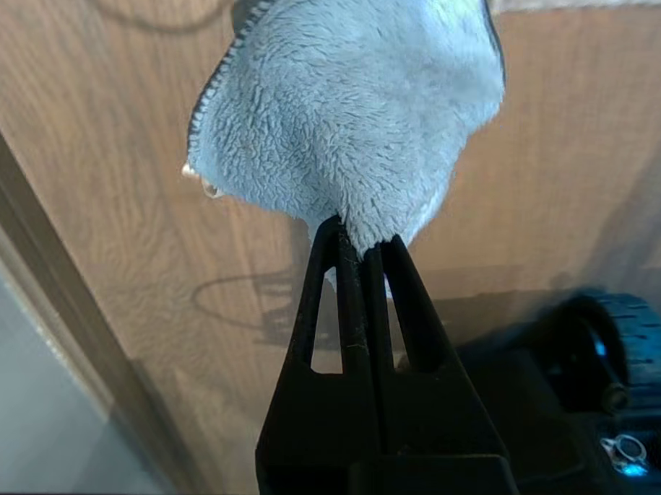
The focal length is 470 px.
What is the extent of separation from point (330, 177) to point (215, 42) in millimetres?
281

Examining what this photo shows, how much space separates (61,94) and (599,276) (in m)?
0.590

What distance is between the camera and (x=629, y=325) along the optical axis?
0.494 metres

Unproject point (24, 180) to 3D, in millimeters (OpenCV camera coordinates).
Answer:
(-279, -62, 421)

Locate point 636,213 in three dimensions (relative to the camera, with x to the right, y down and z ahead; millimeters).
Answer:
(320, -36, 499)

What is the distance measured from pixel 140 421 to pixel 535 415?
522mm

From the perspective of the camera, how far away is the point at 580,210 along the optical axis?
19.43 inches

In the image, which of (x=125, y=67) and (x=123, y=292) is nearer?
(x=125, y=67)

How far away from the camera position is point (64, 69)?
0.362 metres

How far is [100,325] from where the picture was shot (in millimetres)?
557

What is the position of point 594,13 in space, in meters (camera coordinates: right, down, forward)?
(0.198, -0.177, 0.360)

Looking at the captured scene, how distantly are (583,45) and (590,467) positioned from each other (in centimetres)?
34.5

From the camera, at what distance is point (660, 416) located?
0.430m

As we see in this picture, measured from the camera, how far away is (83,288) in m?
0.517

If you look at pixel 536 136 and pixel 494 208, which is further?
pixel 494 208

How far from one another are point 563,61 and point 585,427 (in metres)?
0.317

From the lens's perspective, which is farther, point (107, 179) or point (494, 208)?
point (494, 208)

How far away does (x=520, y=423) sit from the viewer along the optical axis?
1.565ft

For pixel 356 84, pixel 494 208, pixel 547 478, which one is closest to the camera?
pixel 356 84

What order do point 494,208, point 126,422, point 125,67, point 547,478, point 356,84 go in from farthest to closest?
point 126,422
point 494,208
point 547,478
point 125,67
point 356,84

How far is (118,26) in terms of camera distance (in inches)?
13.55

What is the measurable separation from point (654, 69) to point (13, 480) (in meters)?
0.662

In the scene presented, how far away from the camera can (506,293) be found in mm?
574
